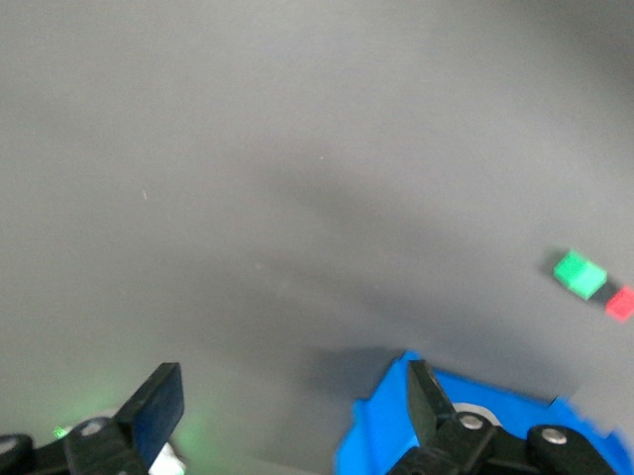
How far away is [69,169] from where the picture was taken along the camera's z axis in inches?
16.94

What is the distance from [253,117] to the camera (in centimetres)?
41.0

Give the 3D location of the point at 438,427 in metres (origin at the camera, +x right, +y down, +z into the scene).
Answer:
(0.035, 0.055, 0.112)

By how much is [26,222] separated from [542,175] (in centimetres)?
61.5

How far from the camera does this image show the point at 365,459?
1.635 feet

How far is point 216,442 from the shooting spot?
0.63m

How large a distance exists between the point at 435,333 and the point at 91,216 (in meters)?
0.47

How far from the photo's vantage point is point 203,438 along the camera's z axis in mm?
629

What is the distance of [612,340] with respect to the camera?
55.6cm

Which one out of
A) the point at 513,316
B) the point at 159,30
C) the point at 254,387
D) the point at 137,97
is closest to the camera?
the point at 159,30

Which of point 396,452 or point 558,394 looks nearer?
point 396,452

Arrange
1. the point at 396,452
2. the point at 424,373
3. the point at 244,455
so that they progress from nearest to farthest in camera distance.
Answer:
the point at 424,373
the point at 396,452
the point at 244,455

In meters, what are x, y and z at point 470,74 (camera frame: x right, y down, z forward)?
(0.156, -0.173, 0.395)

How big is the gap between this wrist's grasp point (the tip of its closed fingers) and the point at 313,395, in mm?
460

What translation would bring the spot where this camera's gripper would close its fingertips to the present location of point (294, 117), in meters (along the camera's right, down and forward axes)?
(-0.017, -0.196, 0.247)

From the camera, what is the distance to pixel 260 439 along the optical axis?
2.076 feet

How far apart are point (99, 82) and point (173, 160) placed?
104 millimetres

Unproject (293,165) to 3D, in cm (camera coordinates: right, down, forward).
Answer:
(-3.0, -8.6, 43.4)

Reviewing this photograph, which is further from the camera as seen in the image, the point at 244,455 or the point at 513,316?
the point at 244,455

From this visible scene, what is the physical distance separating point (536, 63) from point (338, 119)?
21.1 cm

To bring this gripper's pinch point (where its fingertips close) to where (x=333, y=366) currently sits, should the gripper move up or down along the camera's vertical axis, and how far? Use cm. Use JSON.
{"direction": "down", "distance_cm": 12.2}

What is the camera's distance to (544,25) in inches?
14.83

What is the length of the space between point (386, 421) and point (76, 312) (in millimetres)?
441

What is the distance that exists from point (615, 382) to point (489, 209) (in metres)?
0.39

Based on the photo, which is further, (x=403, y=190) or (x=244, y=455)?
(x=244, y=455)

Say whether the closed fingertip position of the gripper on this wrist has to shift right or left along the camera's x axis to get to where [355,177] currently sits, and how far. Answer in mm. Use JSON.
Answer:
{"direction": "right", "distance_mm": 51}

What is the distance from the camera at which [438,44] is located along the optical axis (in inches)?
15.06
